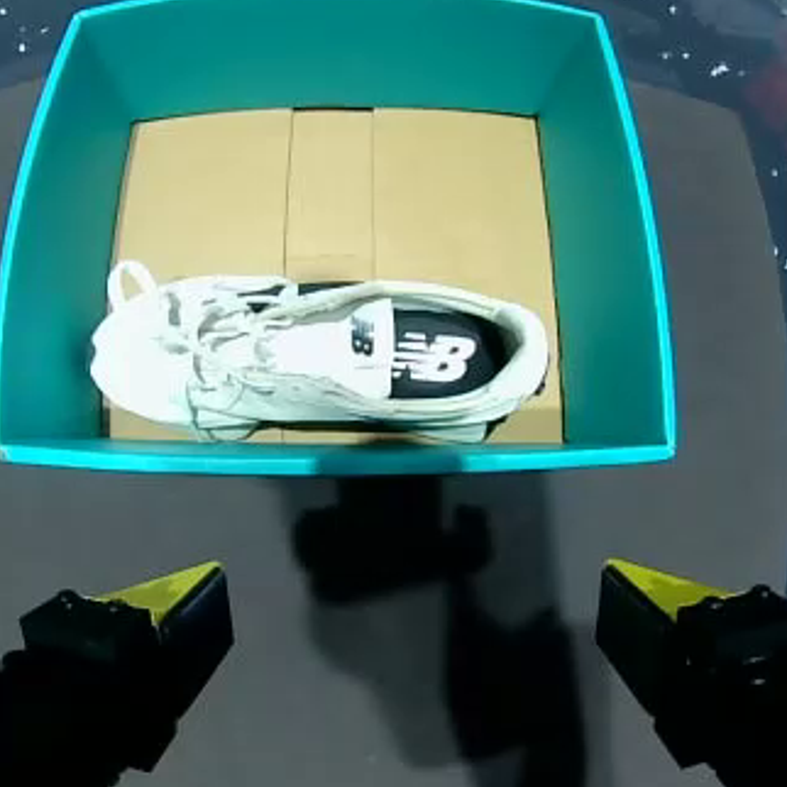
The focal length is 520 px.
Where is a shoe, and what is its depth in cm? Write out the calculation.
Position in the image: (211, 355)
Edge pixels: (314, 424), (324, 287)
Size in pixels = √((324 - 314)² + (424 - 287)²) = 137 px
Real size ≈ 7.3 cm
Depth = focal length × real size / size in pixels = 520 × 7.3 / 137 = 27.7 cm
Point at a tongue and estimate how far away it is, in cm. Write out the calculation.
Position in the image: (345, 348)
Edge pixels: (270, 348), (392, 348)
Size in pixels = 392 - 270 = 122 px
Real size ≈ 6.5 cm
Depth = focal length × real size / size in pixels = 520 × 6.5 / 122 = 27.7 cm
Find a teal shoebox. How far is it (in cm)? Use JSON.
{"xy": [265, 45], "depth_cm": 30.2}
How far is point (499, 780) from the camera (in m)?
0.355
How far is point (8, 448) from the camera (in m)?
0.206
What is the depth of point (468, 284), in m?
0.387
